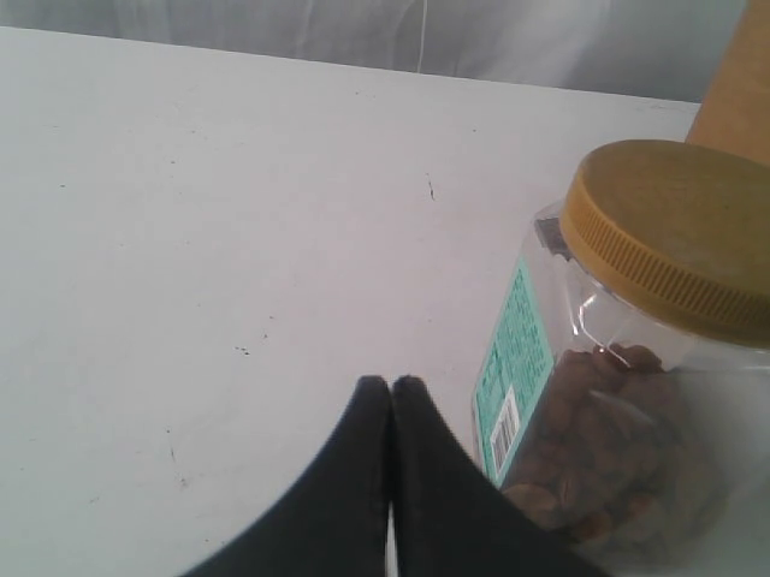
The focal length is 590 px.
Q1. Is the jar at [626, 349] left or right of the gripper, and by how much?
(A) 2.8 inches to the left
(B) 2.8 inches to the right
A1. B

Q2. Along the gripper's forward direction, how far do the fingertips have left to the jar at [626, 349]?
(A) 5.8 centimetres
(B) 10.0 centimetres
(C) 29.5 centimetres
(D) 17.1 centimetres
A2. A

